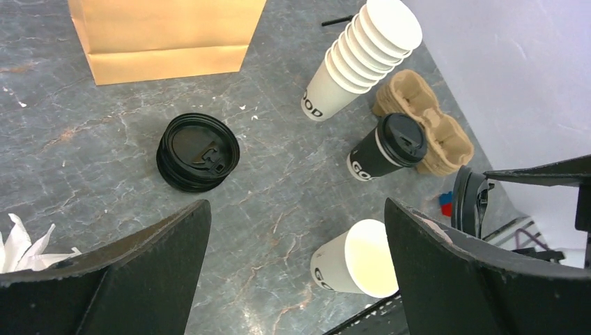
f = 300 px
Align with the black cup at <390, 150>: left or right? right
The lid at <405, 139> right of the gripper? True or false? true
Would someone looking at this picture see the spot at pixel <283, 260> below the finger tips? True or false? true
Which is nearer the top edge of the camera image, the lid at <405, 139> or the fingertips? the lid at <405, 139>
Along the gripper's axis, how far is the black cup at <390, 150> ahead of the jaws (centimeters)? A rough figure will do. approximately 21 centimeters
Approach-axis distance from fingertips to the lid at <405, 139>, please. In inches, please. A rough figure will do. approximately 9 inches
